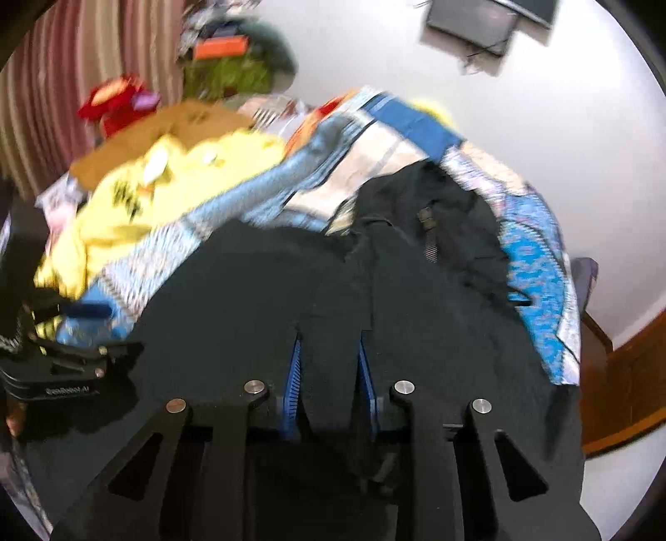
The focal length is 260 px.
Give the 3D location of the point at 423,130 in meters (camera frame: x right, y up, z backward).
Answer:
(0.226, 0.333, -0.487)

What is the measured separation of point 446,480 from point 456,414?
0.03 metres

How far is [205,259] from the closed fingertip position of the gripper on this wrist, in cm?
18.8

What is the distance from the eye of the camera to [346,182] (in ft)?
1.49

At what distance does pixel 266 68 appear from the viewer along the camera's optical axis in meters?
1.14

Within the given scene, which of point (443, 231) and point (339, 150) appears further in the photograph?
point (339, 150)

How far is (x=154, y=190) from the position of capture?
0.980ft

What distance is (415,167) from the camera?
408 mm

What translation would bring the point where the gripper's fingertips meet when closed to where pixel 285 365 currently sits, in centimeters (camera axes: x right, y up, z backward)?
(-1.5, 0.4, 4.2)

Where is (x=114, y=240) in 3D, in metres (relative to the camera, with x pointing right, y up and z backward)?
(-0.273, 0.046, -0.249)

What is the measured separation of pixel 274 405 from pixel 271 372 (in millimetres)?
16

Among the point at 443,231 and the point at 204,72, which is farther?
the point at 204,72

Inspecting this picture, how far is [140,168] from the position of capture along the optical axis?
13.67 inches

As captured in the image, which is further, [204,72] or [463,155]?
[204,72]

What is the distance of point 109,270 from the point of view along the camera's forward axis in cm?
23.2

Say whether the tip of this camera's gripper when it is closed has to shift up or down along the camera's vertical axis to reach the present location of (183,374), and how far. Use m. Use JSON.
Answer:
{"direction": "down", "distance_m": 0.038}

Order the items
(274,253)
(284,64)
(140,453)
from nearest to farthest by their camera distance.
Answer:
(140,453) < (274,253) < (284,64)

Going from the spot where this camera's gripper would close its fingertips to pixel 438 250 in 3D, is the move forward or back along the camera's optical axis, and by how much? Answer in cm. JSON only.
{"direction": "forward", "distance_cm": 15.6}

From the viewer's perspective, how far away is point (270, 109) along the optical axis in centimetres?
80.4

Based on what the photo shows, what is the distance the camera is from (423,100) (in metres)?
1.01

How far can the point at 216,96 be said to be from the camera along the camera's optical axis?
1076 mm

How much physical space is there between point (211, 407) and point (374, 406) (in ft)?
0.16

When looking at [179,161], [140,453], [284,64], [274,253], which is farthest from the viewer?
[284,64]

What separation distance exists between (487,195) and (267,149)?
480 millimetres

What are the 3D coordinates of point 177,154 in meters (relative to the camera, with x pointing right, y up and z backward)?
(-0.240, 0.198, -0.336)

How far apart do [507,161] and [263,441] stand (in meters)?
1.45

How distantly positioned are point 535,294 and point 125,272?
63.3cm
